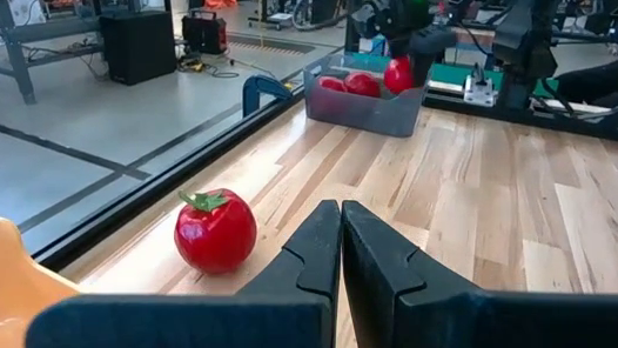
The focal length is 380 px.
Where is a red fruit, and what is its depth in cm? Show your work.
Location: (215, 227)
Edge pixels: (215, 191), (215, 273)
Size in the image = 273 − 191 = 82 px
True size ≈ 6.6 cm
Distance from the camera = focal length × true size ÷ size in the image = 380 × 6.6 ÷ 82 = 30.6 cm
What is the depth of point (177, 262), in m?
0.330
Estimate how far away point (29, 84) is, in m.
3.081
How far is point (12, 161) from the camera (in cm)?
220.5
